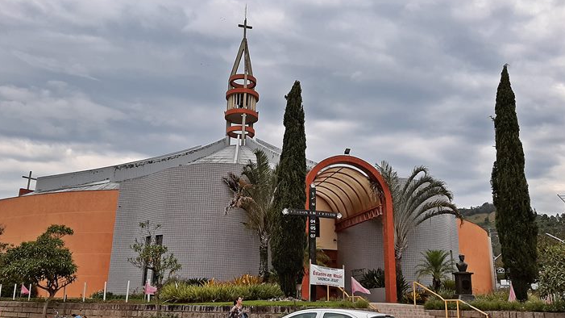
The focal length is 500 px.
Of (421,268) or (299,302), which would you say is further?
(421,268)

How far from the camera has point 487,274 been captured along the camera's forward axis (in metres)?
33.3

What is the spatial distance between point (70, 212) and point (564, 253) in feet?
86.6

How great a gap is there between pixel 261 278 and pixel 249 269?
1.99m

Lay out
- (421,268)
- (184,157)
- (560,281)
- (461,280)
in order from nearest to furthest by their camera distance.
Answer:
(560,281) < (461,280) < (421,268) < (184,157)

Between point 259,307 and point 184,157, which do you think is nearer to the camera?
point 259,307

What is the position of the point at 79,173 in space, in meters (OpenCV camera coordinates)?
(-16.01, 1.18, 39.11)

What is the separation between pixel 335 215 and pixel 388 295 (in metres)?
6.18

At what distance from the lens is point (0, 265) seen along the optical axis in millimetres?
21033

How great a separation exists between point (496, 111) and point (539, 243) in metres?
7.62

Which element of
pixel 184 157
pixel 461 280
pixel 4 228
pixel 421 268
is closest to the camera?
pixel 461 280

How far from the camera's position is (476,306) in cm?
1712

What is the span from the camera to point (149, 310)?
1804 cm

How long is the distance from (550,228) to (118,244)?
67.6 metres

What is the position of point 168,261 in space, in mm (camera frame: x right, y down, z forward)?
(-5271, 4731, 22875)

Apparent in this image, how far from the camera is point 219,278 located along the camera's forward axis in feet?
80.0

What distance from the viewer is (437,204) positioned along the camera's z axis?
25.6 meters

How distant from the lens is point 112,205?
29.3 m

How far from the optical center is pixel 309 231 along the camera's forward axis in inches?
757

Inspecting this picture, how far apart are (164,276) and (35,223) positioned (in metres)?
12.3

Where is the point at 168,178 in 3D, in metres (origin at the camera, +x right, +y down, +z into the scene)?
(-6.09, 1.06, 26.62)

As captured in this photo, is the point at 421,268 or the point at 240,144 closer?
the point at 421,268

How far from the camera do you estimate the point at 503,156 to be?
20175 millimetres
